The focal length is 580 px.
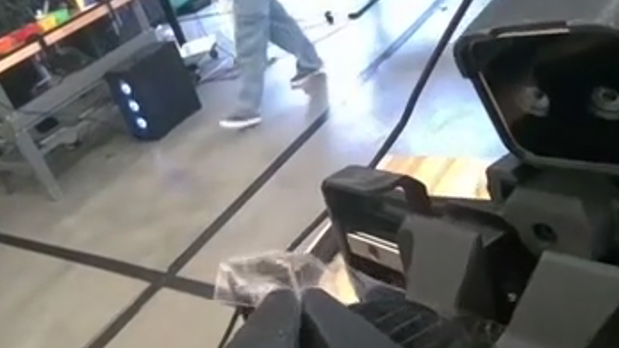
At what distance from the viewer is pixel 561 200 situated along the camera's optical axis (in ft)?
0.505

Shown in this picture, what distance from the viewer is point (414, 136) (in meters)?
2.770

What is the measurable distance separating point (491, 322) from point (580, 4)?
0.081 metres

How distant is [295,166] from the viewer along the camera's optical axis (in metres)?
2.861

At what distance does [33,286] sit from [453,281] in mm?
2845

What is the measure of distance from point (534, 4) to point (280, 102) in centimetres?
353.9

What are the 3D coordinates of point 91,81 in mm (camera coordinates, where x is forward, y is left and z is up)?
(3547, 1368, 583)

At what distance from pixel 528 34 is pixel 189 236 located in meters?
2.536

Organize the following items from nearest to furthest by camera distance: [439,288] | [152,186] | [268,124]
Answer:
[439,288]
[152,186]
[268,124]

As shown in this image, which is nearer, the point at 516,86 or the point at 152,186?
the point at 516,86

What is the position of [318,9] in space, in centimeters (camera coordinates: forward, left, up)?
(495.0, -5.8, 136.4)

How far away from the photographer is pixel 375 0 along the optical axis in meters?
4.851

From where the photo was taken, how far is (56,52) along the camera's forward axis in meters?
3.622

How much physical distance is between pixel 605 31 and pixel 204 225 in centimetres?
257.7

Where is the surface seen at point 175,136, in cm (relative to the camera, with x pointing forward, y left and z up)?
(369.6, 87.0, 24.1)

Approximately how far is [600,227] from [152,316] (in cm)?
217.7

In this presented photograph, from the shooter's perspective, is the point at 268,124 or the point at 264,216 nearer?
the point at 264,216

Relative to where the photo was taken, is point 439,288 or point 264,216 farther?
point 264,216

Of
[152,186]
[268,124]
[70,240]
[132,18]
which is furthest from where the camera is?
[132,18]

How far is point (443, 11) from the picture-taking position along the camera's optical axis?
165.31 inches

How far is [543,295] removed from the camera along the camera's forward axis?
13.2 centimetres

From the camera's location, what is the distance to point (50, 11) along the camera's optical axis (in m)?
3.453

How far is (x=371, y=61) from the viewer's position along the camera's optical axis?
3777 mm
